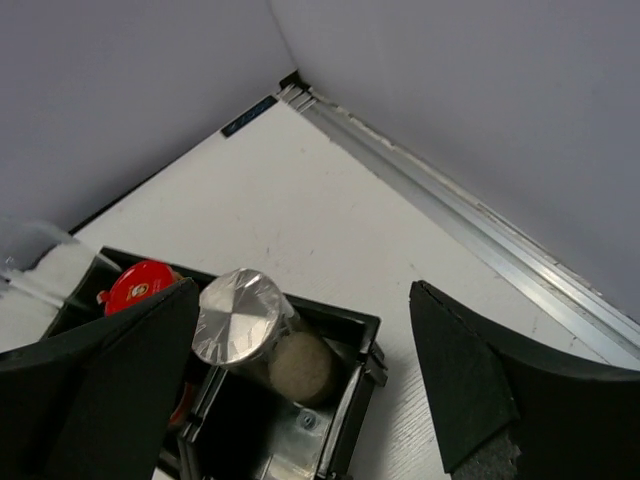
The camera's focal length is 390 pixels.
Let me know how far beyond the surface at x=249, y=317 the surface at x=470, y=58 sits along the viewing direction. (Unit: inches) Along the optical axis, the surface at x=470, y=58 lies beyond the surface at x=249, y=317 by 3.2 inches.
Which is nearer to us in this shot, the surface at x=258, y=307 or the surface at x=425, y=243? Looking at the surface at x=258, y=307 and the surface at x=425, y=243, what sits nearer the lens is the surface at x=258, y=307.
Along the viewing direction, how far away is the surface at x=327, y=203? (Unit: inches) The distance between the lens and the surface at x=327, y=203 is 19.5 inches.
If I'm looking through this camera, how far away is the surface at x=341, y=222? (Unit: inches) The range from the camera to the surface at x=341, y=222 is 18.6 inches.
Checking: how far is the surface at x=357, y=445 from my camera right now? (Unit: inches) Along the camera's viewing axis, the surface at x=357, y=445 is 13.3 inches out.
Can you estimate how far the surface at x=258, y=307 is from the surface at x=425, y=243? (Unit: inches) Going straight from the surface at x=425, y=243 to the surface at x=258, y=307 covers 9.0 inches.
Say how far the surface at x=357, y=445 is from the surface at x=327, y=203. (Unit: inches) The surface at x=357, y=445 and the surface at x=327, y=203 are 10.9 inches apart.
